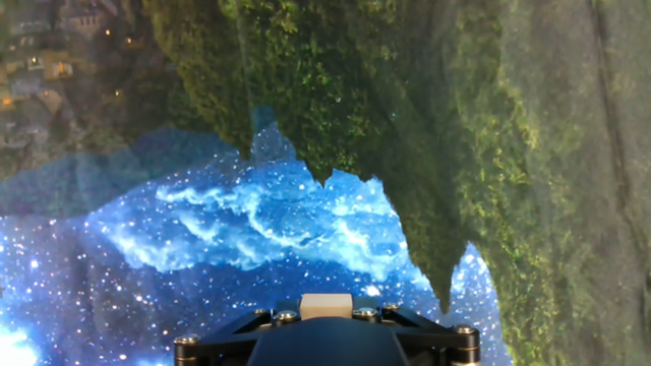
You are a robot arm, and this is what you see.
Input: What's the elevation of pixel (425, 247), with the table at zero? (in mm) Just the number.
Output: 0
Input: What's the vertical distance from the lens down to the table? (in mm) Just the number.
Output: 283
